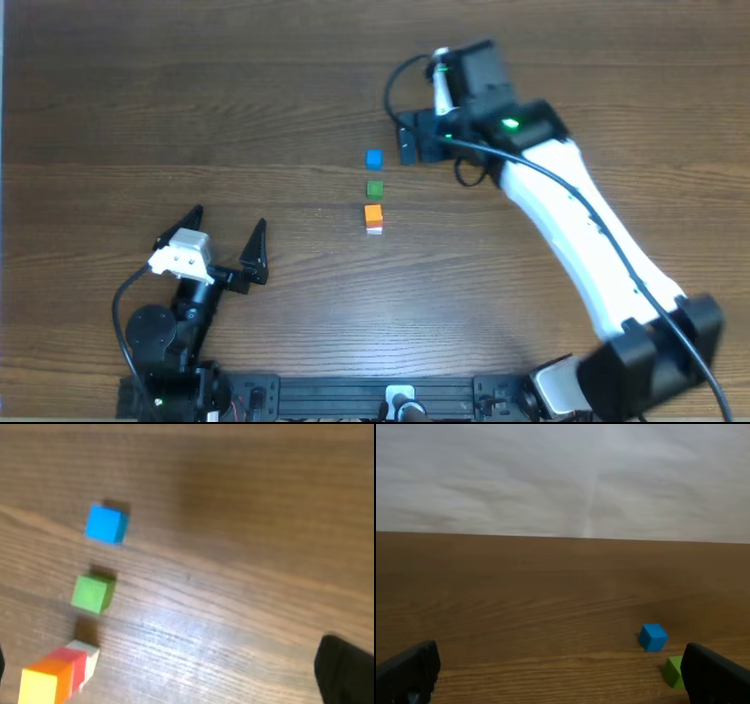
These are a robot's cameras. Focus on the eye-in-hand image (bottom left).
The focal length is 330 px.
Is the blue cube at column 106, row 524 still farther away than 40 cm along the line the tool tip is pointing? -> No
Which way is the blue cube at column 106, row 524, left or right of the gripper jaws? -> left
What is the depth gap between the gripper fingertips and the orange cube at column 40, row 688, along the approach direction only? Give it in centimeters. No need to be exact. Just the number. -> 8
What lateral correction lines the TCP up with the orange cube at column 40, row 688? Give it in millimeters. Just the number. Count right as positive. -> -82
